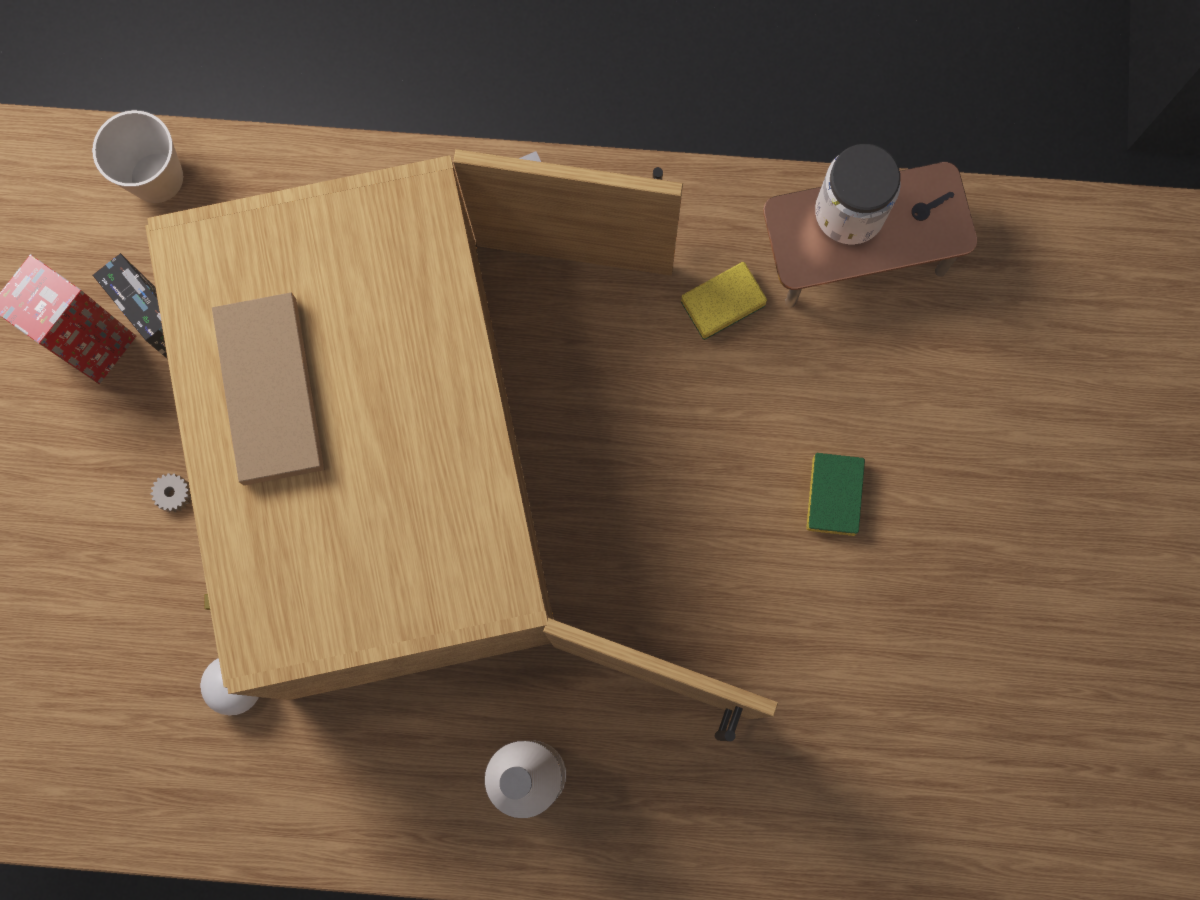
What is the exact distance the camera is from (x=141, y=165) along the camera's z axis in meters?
1.889

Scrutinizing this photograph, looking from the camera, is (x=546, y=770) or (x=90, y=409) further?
(x=90, y=409)

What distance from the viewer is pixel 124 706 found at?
1778 mm

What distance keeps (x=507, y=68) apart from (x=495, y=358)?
1.039 metres

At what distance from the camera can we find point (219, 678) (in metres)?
1.717

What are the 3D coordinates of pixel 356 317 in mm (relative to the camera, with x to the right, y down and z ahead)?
(-244, -133, 1563)

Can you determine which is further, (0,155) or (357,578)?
(0,155)

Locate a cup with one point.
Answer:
(138, 156)

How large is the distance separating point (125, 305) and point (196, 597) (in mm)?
350

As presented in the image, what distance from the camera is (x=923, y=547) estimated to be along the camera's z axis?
180.1cm

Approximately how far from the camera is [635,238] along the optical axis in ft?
5.715

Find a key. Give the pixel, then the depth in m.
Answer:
[926,208], 1.766 m

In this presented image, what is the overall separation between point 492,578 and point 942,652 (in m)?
0.570

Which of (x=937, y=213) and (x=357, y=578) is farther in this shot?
(x=937, y=213)

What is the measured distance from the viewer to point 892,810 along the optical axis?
1.748 metres

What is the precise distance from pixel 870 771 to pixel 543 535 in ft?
1.496

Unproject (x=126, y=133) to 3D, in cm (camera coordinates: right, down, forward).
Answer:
(-55.6, -37.2, 183.6)

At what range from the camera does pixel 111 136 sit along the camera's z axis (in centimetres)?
182.1

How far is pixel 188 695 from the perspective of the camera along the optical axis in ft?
5.838
